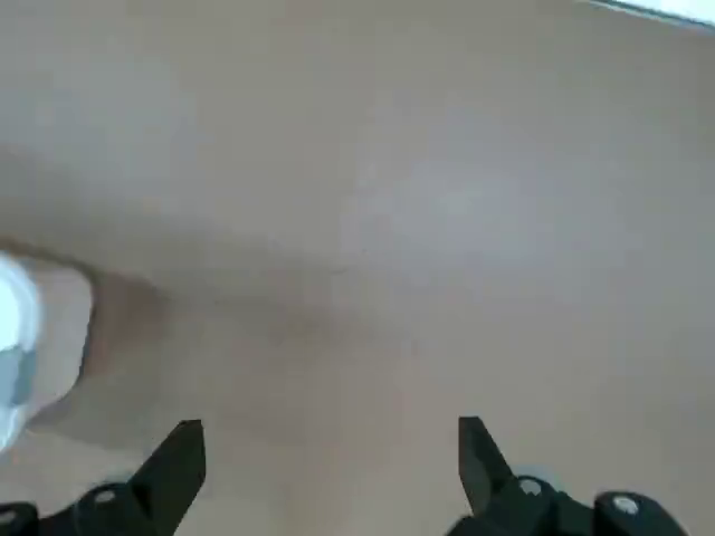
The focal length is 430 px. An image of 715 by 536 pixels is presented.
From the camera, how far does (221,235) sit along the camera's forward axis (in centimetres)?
56.3

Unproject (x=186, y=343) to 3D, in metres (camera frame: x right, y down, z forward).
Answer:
(-0.230, 0.098, 0.574)

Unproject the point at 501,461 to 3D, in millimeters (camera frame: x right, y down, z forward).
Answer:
(37, 49, 111)

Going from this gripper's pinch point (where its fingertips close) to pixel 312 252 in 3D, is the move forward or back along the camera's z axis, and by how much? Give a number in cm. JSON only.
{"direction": "forward", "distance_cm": 40.9}

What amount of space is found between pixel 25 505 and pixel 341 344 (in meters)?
0.485

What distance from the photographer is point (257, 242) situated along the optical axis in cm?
56.3

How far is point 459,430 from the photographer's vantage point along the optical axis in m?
0.134

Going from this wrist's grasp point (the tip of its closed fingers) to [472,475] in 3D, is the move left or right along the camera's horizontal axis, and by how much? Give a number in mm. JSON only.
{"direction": "right", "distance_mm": 40}

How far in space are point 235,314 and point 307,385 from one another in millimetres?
136

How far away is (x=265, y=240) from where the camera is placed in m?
0.563

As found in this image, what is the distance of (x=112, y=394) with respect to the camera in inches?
22.71

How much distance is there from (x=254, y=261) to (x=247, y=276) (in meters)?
0.021

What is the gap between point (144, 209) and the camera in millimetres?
560

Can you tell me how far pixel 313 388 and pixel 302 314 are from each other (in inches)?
3.98

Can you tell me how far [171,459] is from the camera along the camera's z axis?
116mm

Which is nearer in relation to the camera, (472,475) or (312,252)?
(472,475)

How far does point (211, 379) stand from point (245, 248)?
0.596ft

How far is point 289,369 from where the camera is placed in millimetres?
578

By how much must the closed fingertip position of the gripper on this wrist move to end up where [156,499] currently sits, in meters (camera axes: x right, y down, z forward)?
(-0.042, 0.003, -0.048)

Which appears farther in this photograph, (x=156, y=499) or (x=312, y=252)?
(x=312, y=252)

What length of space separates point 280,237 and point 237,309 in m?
0.113

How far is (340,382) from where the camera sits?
0.578 metres

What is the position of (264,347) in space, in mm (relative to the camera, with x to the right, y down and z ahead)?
(-126, 104, 576)
